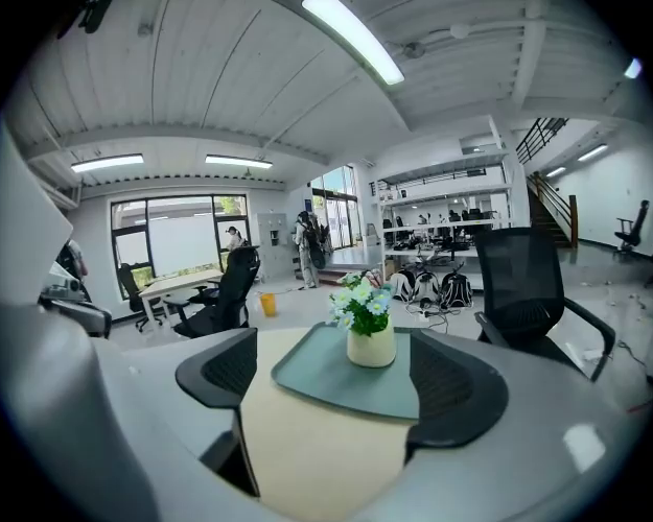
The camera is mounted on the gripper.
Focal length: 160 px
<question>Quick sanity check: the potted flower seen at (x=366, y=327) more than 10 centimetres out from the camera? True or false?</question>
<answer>true</answer>
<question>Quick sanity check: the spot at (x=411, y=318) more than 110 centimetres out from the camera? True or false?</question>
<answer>true</answer>
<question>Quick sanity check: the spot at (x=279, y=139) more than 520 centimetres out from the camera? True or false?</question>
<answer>false</answer>
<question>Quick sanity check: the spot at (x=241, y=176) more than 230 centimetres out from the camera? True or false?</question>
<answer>true</answer>
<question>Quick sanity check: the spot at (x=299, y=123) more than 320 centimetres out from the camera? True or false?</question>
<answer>false</answer>
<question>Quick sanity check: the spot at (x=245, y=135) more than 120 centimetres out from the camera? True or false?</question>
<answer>true</answer>
